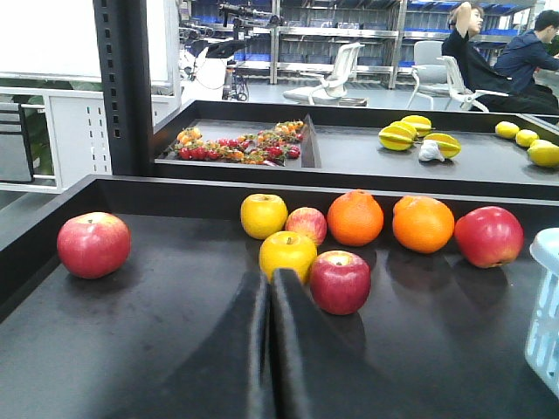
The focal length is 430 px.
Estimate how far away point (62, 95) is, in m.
1.627
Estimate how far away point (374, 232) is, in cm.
71.3
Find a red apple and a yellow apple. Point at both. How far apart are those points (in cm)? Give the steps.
Red apple: pixel (340, 281), depth ~ 53.5 cm
Yellow apple: pixel (287, 253), depth ~ 58.2 cm
Difference across the image ~ 6.9 cm
Depth difference = 58.2 - 53.5 = 4.7 cm
Total distance = sqrt(difference across the image**2 + depth difference**2) = sqrt(6.9**2 + 4.7**2) = 8.3 cm
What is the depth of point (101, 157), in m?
1.771
